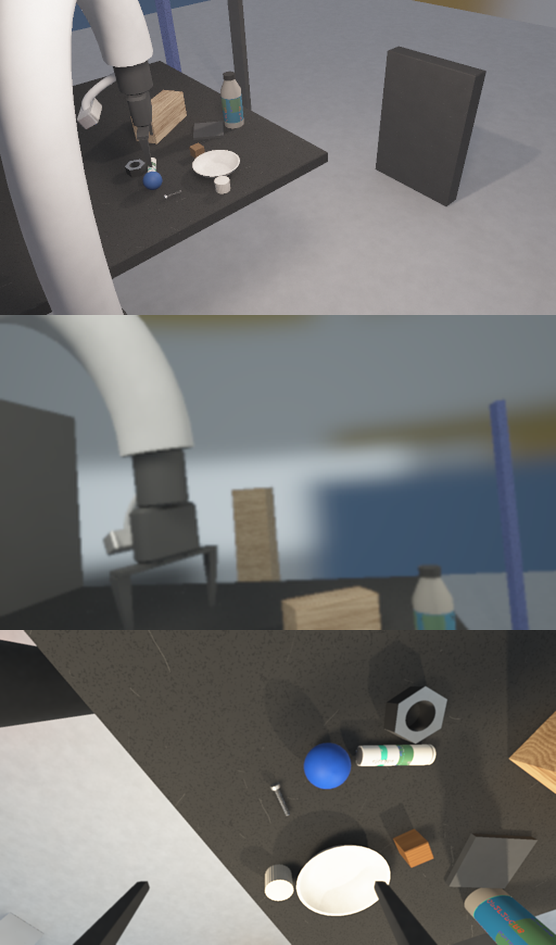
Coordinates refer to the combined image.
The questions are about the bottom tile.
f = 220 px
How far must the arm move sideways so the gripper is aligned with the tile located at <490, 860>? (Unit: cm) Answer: right by 26.0 cm
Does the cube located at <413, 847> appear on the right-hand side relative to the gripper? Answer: yes
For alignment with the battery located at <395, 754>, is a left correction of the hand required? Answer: no
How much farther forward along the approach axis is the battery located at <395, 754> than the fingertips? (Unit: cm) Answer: 11.5 cm
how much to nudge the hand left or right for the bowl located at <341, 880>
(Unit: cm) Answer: right by 8.5 cm
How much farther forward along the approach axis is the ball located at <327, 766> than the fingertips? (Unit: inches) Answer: 3.6 in
